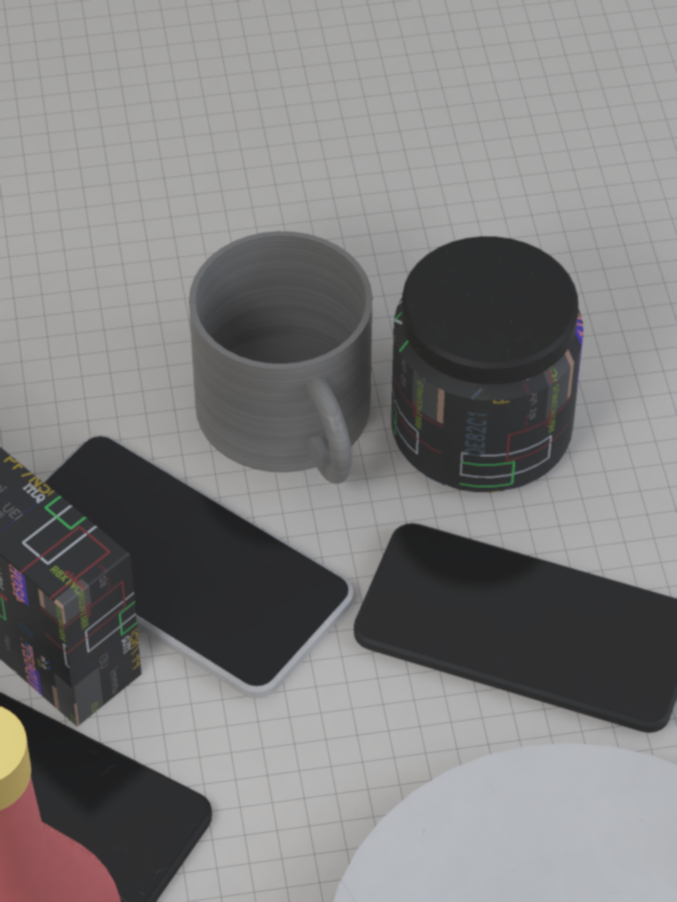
<question>depth from camera for the mug seen at column 282, row 322
Write numbers in words.</question>
<answer>one hundred thirty-four centimetres</answer>
<question>Which is farther from the spot the photo was taken from, the point at column 594, row 129 or the jar seen at column 486, row 364?</question>
<answer>the point at column 594, row 129</answer>
<question>What is the depth value of the phone seen at column 524, row 626? Write numbers in words.</question>
<answer>one hundred twenty-three centimetres</answer>
<question>Calculate the distance from the phone seen at column 524, row 626 to the jar seen at column 486, row 364. Write numbers in words.</question>
<answer>twelve centimetres</answer>
<question>Identify whichever of the point at column 346, row 146 and the point at column 645, row 780 lies farther from the camera.</question>
<answer>the point at column 346, row 146</answer>
<question>Between the mug seen at column 282, row 322 and the point at column 622, row 772, how far is it? Write numbers in words.</question>
<answer>thirty centimetres</answer>
<question>Estimate the distance from the camera to the point at column 192, row 623. Write numbers in words.</question>
<answer>one hundred twenty-three centimetres</answer>
